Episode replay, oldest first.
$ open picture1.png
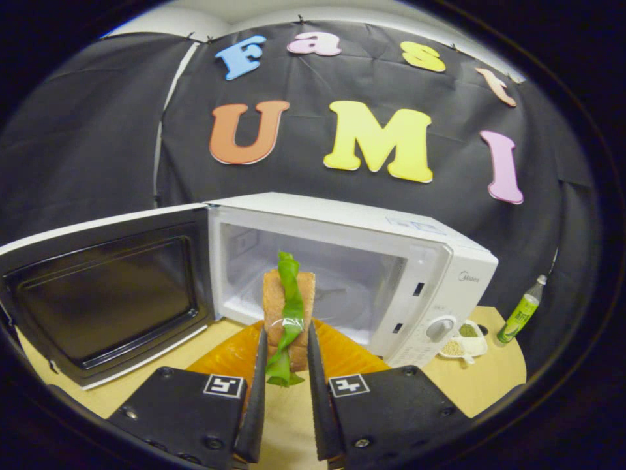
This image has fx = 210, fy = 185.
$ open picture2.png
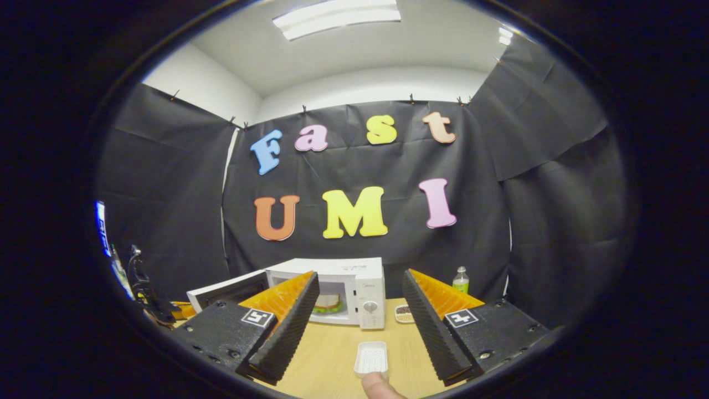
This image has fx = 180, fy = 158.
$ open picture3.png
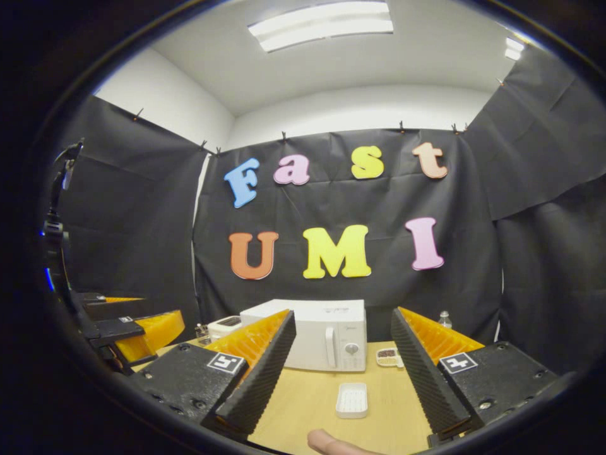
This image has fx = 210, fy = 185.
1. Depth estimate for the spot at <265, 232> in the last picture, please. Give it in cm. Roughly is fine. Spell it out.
one hundred twelve centimetres
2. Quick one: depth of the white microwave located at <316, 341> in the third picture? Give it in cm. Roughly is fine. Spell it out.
fifty-six centimetres
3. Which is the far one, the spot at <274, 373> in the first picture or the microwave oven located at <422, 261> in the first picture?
the microwave oven located at <422, 261> in the first picture
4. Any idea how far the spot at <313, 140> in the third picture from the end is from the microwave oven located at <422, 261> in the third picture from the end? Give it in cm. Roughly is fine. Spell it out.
fifty-four centimetres
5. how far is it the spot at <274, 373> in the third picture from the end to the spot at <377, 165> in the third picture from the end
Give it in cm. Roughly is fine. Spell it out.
sixty-three centimetres
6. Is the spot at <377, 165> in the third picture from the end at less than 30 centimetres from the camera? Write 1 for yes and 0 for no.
0
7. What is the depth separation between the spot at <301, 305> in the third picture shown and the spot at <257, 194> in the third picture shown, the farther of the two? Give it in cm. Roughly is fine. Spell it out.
thirty-eight centimetres
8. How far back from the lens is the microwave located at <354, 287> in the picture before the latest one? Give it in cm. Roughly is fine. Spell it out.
fifty centimetres
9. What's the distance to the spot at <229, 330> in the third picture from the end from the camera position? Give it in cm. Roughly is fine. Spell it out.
thirty-five centimetres
